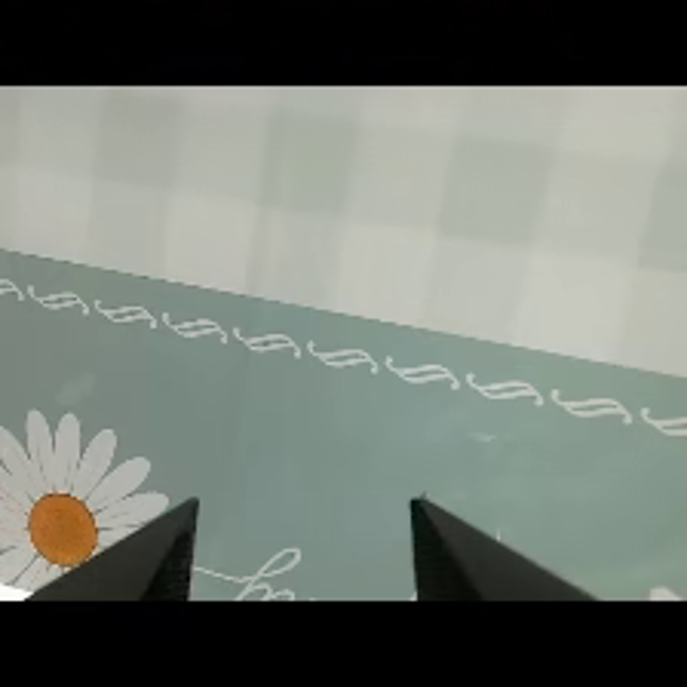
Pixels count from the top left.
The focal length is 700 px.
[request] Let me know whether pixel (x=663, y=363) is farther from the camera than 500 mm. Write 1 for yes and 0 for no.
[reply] 0
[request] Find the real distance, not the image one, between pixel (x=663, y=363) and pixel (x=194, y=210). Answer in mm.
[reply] 212 mm
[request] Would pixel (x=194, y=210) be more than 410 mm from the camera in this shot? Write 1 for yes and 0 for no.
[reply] 0
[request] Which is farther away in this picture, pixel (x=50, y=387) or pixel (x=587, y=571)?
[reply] Pixel (x=50, y=387)
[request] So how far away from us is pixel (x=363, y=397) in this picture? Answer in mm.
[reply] 316 mm
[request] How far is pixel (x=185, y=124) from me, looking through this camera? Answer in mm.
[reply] 315 mm
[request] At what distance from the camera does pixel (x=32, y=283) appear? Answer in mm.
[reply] 347 mm
